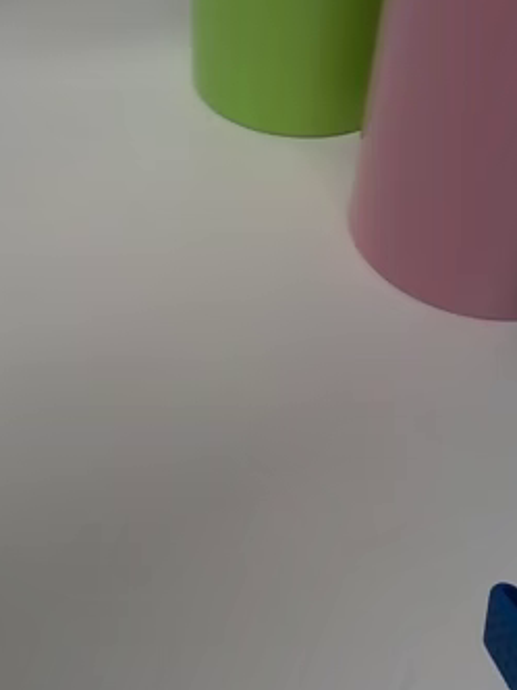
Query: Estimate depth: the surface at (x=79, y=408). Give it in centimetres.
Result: 37.9 centimetres
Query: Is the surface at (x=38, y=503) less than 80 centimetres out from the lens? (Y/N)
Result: Y
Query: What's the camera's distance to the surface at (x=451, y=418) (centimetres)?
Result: 39.5 centimetres
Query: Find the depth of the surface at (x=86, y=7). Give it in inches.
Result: 25.8 inches
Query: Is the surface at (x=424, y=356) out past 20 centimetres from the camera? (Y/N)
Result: Y
